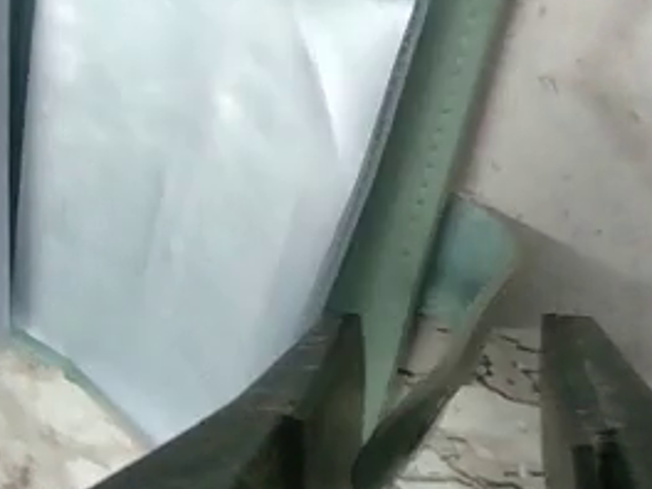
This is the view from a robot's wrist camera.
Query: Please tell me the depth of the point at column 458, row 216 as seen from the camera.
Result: Estimated at 6 inches.
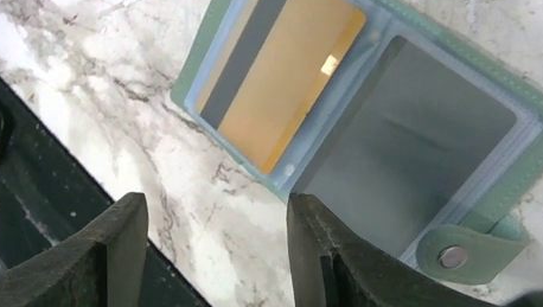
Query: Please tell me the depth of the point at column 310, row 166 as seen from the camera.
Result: Estimated at 9 inches.
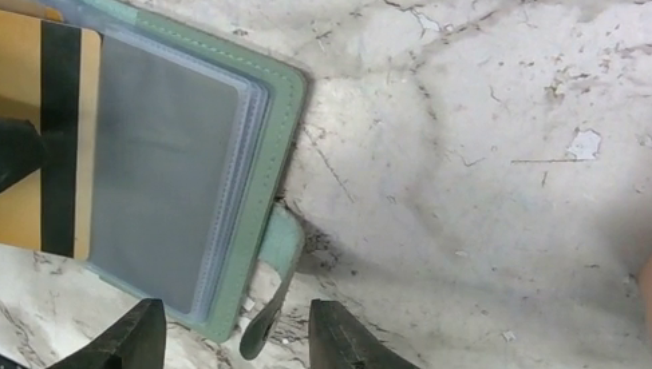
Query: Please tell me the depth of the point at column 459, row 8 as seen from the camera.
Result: Estimated at 6 inches.
